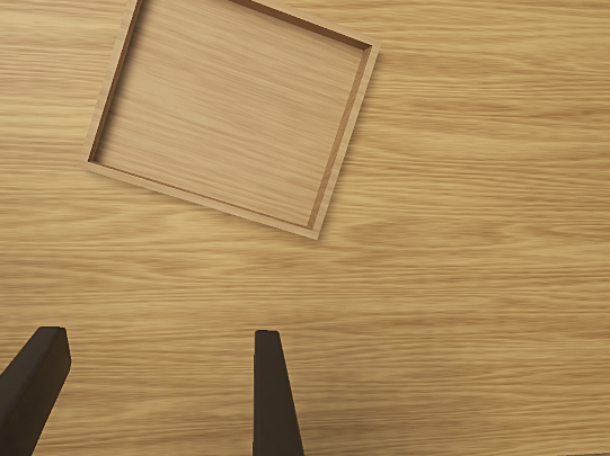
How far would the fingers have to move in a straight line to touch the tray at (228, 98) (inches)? Approximately 8.6 inches
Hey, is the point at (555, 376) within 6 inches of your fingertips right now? No
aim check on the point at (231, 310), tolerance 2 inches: No
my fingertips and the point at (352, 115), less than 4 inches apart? No
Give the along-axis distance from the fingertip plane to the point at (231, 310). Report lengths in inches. Approximately 6.9 inches
